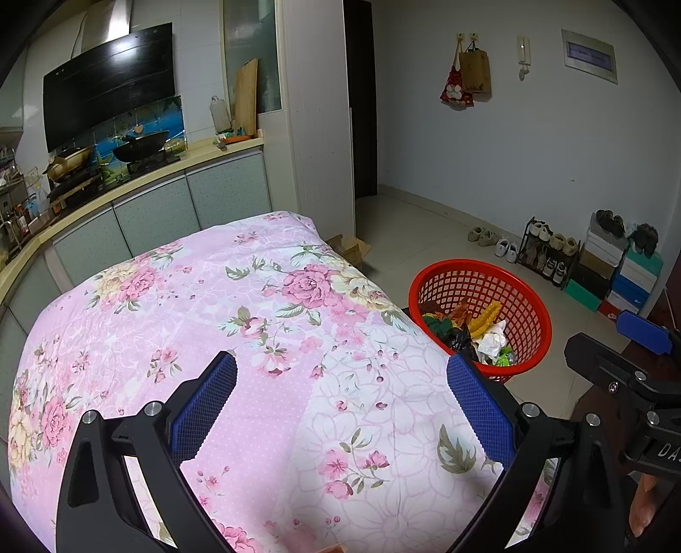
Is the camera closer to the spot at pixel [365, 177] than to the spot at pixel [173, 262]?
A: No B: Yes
A
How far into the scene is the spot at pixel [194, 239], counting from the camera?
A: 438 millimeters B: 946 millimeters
A
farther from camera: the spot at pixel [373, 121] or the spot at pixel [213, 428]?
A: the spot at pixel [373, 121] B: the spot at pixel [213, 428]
A
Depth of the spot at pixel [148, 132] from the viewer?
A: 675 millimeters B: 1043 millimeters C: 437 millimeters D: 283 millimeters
B
